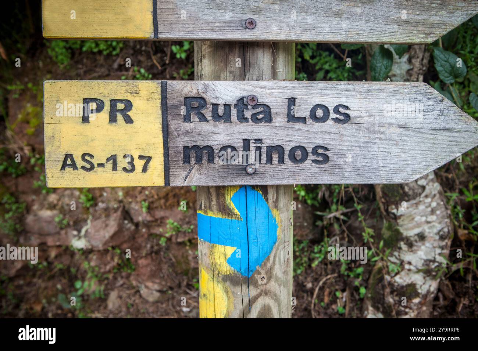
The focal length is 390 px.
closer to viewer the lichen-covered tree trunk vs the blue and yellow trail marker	blue and yellow trail marker
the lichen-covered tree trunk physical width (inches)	4.6
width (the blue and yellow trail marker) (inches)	3.9
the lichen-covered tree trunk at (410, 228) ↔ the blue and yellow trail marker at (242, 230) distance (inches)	14.5
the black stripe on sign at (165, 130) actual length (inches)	4.6
